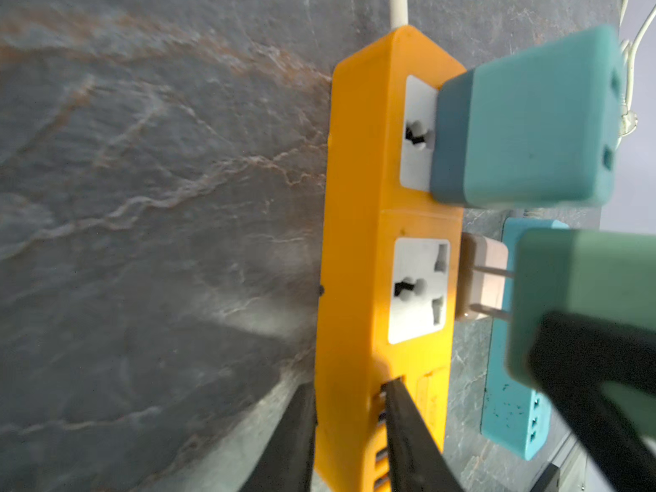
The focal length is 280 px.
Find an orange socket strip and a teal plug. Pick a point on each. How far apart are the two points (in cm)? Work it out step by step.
Orange socket strip: pixel (377, 212), depth ≈ 9.0 cm
Teal plug: pixel (528, 115), depth ≈ 7.7 cm
Gap across the image ≈ 4.6 cm
Depth gap = 9.0 − 7.7 = 1.3 cm
Straight-line distance = √(gap across the image² + depth gap²) = √(4.6² + 1.3²) = 4.8 cm
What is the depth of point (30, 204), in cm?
6.3
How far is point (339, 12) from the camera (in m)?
0.11
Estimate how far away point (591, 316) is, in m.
0.06
